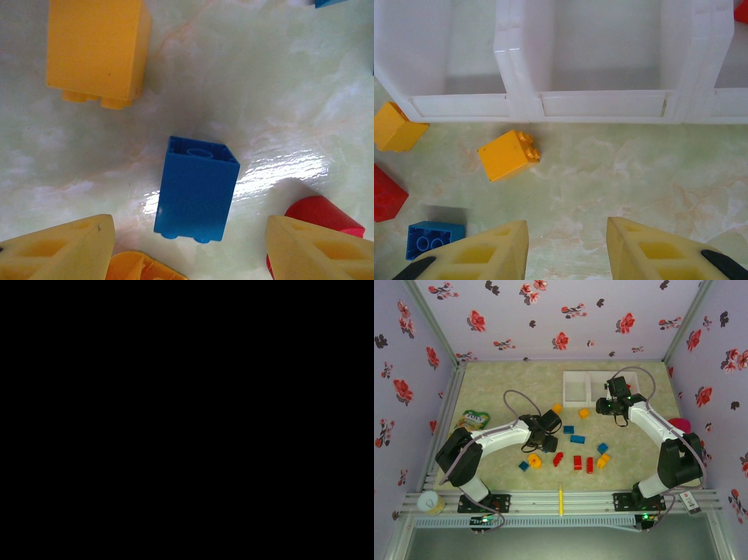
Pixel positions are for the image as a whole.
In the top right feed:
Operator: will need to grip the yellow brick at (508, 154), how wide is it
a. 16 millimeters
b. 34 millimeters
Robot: b. 34 millimeters
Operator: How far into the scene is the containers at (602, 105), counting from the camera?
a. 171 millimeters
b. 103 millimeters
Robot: a. 171 millimeters
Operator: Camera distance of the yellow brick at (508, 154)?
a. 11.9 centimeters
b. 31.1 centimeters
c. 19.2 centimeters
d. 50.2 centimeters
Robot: c. 19.2 centimeters
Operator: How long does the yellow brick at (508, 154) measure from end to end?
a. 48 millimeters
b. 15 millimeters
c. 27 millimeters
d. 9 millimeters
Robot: a. 48 millimeters
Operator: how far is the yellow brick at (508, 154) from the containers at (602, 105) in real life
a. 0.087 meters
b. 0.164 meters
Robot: a. 0.087 meters
